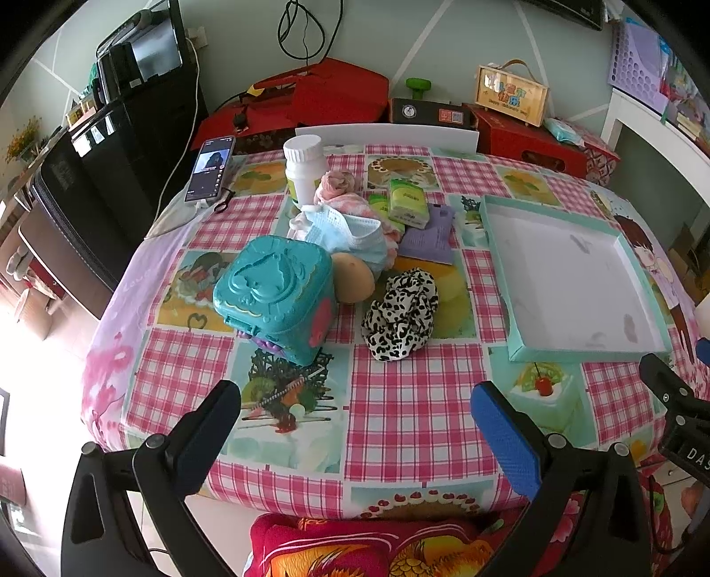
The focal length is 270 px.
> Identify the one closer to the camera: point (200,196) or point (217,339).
point (217,339)
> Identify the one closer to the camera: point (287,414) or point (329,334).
point (287,414)
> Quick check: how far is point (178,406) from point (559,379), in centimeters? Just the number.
37.6
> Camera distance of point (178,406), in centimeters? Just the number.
21.5
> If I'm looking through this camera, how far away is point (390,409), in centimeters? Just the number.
21.1
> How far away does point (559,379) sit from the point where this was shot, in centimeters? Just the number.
20.5
